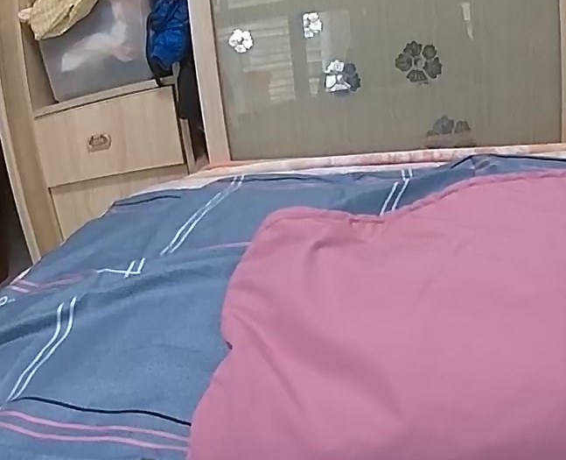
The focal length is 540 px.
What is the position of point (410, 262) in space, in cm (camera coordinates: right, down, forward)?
(9.4, 2.3, 38.8)

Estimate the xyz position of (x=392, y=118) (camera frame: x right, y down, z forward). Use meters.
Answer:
(0.223, -0.238, 1.109)

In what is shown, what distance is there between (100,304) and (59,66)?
40.12 inches

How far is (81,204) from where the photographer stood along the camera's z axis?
1403 millimetres

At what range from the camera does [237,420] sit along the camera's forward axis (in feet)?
0.993

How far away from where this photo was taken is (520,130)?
1052mm

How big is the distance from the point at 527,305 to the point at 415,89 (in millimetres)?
847

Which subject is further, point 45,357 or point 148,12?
point 148,12

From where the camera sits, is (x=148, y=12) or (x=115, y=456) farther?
(x=148, y=12)

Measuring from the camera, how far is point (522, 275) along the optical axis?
339 mm

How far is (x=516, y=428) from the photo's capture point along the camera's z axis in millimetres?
246

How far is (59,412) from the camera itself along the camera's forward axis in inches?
15.09

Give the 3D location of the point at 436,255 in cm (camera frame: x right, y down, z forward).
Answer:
(11.4, 1.8, 38.9)

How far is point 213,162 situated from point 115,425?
0.898 meters

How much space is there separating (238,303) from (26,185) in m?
1.158

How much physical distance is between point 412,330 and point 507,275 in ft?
0.281

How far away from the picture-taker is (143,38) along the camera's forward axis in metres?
1.228

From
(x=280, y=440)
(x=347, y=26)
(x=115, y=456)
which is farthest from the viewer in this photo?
(x=347, y=26)

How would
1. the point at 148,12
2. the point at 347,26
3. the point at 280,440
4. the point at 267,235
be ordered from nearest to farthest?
the point at 280,440, the point at 267,235, the point at 347,26, the point at 148,12

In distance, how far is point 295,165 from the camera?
1.075m

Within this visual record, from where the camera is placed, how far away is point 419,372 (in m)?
0.281

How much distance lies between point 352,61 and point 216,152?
35.6cm

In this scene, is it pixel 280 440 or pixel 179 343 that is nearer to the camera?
pixel 280 440
